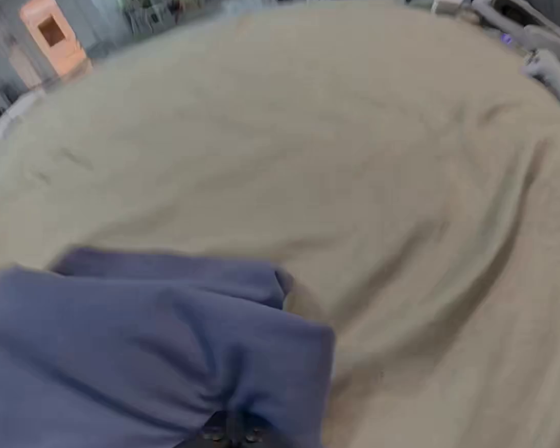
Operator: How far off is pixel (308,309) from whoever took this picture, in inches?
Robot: 4.9 inches.
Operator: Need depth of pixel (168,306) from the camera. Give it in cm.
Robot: 15.8 centimeters.
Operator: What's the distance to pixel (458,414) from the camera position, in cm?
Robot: 8.8 centimeters.
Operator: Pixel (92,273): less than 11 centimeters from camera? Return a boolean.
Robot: False
